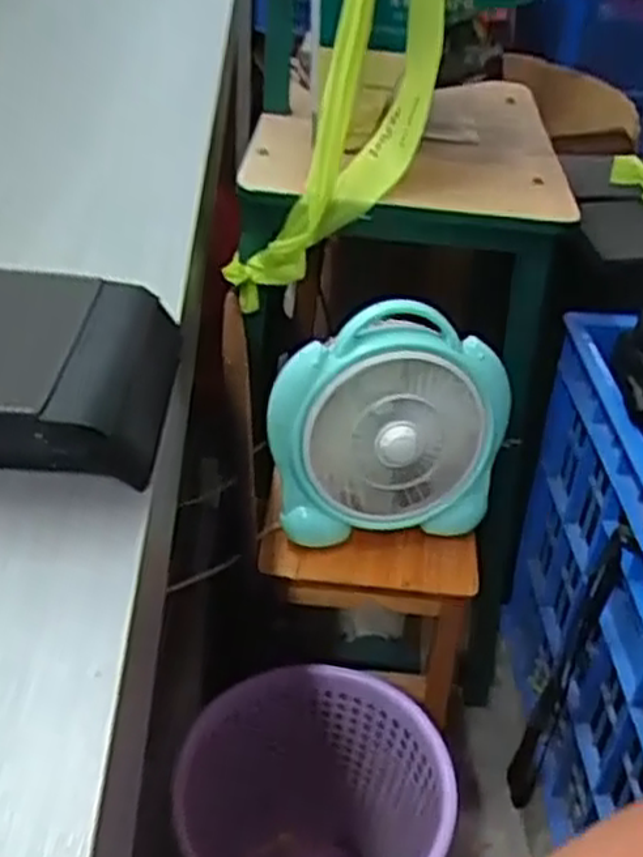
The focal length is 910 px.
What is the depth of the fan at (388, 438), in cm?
92.6
